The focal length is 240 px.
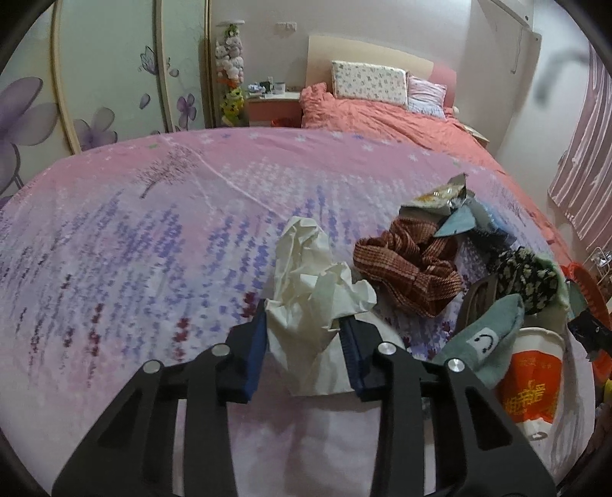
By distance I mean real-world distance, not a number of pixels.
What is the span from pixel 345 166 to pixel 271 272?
184mm

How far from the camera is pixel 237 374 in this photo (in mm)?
66

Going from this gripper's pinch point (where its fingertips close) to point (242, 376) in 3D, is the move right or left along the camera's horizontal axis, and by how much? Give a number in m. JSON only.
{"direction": "left", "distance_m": 0.020}

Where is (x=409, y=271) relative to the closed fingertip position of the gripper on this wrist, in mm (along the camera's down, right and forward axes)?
(-21, 67, 9)

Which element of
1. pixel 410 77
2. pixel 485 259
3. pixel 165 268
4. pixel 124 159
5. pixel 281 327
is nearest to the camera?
pixel 281 327

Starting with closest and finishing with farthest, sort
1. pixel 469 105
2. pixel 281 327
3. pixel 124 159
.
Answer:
pixel 281 327
pixel 124 159
pixel 469 105

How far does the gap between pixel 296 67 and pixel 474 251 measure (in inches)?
82.47

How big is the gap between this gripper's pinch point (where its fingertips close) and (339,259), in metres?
0.07

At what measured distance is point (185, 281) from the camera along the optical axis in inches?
6.27

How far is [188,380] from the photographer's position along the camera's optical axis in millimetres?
61

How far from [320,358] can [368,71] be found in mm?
2074

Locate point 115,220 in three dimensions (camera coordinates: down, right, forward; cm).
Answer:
(-3.1, -21.0, 19.6)

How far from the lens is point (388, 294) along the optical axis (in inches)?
6.44

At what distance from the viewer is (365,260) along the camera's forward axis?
0.501ft

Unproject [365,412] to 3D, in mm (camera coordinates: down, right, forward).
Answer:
(95, 35, 110)

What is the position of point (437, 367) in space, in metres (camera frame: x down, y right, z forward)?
(0.042, 0.047, 0.066)

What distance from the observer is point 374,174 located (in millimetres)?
281

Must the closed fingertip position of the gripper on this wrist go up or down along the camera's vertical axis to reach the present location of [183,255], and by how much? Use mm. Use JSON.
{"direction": "up", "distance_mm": 30}

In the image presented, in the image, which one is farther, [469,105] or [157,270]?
[469,105]

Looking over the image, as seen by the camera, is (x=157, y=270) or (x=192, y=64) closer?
(x=157, y=270)

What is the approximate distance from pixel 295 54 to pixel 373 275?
7.019ft

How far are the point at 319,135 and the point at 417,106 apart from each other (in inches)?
73.02

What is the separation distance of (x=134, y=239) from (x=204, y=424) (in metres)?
0.20

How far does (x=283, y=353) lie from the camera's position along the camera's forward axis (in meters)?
0.11

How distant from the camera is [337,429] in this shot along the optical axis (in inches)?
4.03

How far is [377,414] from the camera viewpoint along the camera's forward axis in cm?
10.8

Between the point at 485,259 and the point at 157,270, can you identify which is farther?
the point at 485,259
